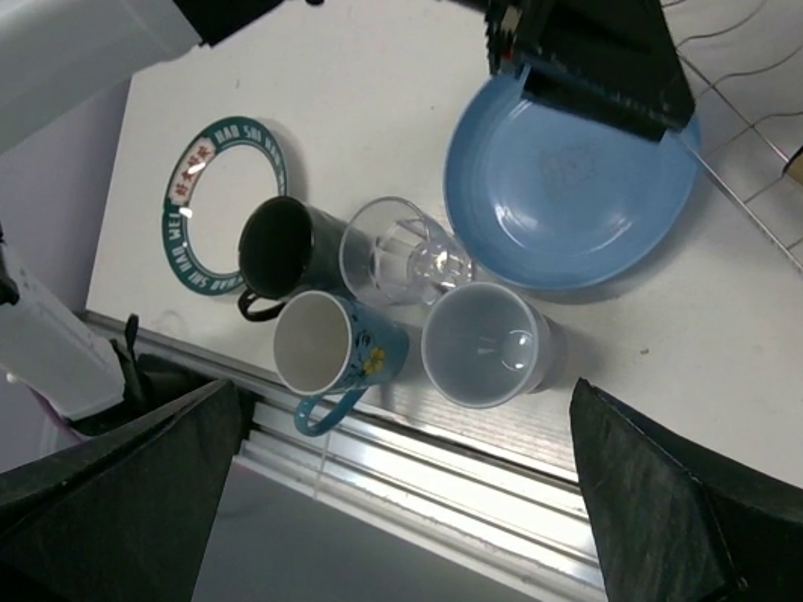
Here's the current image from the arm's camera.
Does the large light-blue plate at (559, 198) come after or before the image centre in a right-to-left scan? before
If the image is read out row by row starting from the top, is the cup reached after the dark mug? yes
